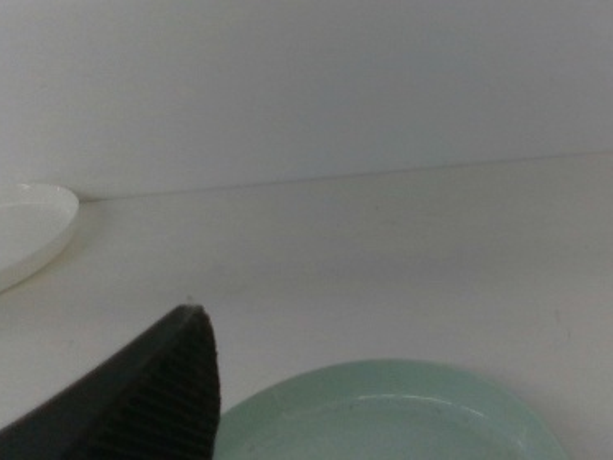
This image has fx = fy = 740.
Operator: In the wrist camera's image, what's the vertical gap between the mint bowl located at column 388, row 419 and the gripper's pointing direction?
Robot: It's 17.7 cm down.
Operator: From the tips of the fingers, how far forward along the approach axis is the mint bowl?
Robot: That'd be 20.9 cm.
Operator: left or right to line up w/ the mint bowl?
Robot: Confirmed: left.
